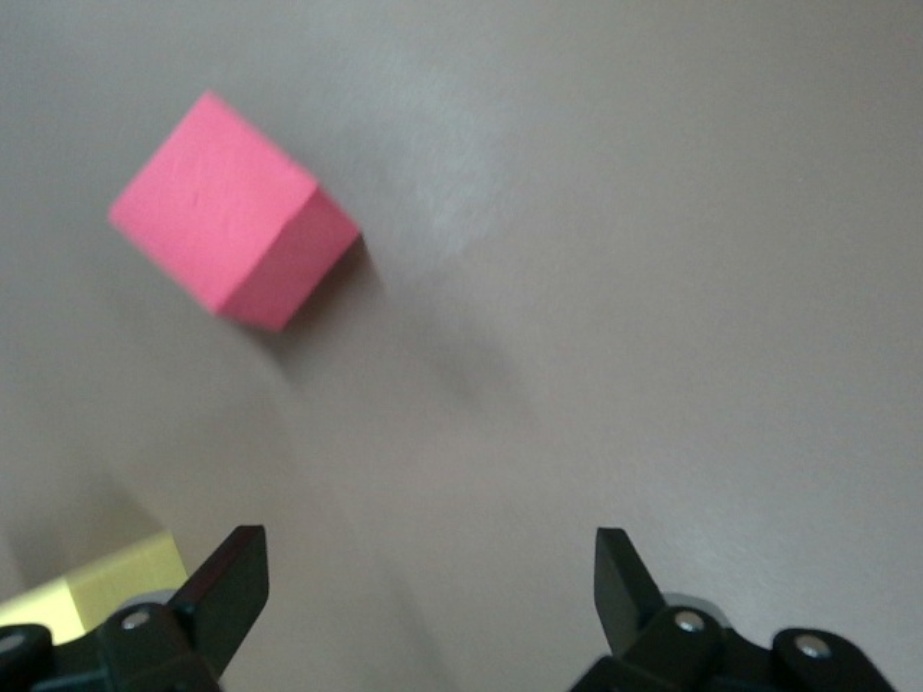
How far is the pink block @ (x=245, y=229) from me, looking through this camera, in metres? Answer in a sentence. By my estimate, the pink block @ (x=245, y=229) is 0.203 m from the camera.
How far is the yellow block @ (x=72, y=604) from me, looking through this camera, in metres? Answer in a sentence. By my estimate, the yellow block @ (x=72, y=604) is 0.201 m from the camera.
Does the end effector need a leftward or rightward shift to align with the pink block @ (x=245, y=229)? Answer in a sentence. Compared with the jaws, the pink block @ (x=245, y=229) is off to the left.
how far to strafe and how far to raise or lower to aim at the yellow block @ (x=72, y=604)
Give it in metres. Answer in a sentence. Depth aside, aligning with the yellow block @ (x=72, y=604) needs a move of 0.132 m to the left and 0.032 m down.
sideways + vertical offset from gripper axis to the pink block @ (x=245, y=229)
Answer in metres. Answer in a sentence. Aligning the claw with the pink block @ (x=245, y=229) in the tool frame takes 0.070 m to the left and 0.103 m up.
